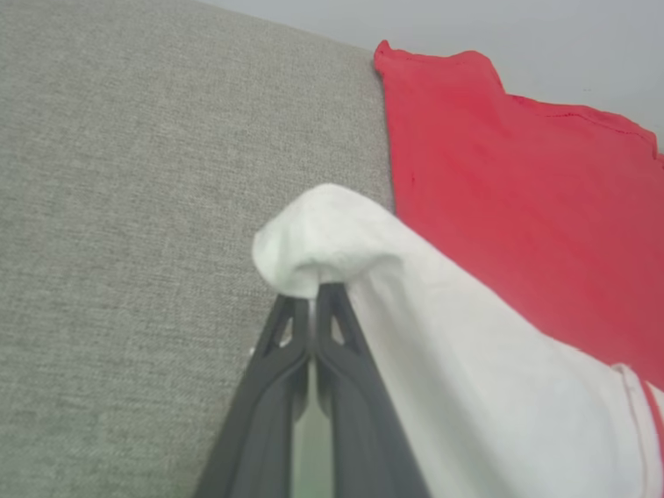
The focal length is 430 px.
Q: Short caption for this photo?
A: Gripper holding up white cloth
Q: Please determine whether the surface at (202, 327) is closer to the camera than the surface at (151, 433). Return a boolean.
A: false
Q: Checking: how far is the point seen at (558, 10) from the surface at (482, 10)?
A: roughly 8.7 centimetres
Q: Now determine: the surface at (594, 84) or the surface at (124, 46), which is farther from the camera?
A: the surface at (594, 84)
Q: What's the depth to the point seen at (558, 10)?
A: roughly 47.9 centimetres
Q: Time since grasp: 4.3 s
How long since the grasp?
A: It has been 4.3 s since the grasp.
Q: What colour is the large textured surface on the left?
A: It is grey.
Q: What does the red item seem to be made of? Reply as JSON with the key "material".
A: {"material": "fabric"}
